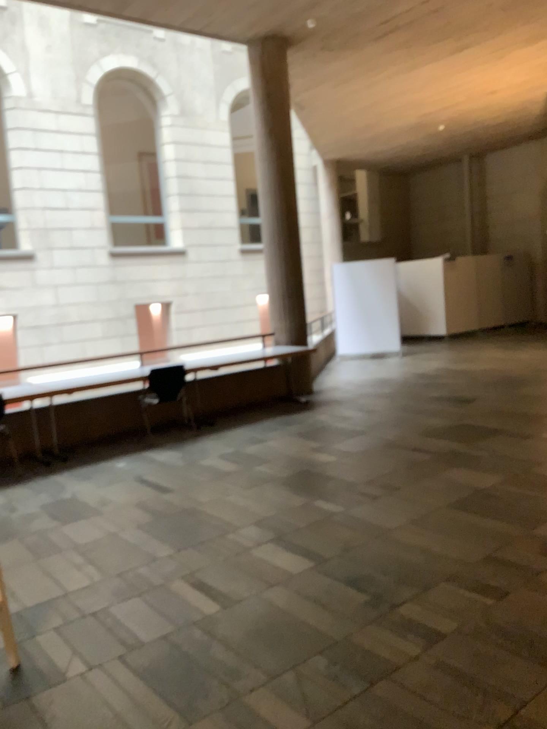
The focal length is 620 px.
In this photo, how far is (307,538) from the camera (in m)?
3.70

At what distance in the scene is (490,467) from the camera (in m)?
4.68

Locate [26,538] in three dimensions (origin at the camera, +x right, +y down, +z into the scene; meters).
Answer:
(-1.64, 1.16, 4.07)

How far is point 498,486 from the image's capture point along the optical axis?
168 inches

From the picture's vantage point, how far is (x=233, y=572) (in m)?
3.33

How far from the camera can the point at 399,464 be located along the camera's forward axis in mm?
4953

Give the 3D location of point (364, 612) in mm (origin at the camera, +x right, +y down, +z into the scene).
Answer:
(411, 1140, 2807)

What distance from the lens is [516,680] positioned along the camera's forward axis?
225 cm

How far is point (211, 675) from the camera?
243cm

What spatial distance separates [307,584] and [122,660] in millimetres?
979

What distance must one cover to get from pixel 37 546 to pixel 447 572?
8.26 ft

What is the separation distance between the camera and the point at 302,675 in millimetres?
2381

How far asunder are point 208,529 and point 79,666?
1.46 metres

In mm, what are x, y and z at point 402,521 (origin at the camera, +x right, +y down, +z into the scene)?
(791, 989, 3832)

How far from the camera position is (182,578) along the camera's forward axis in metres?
3.32
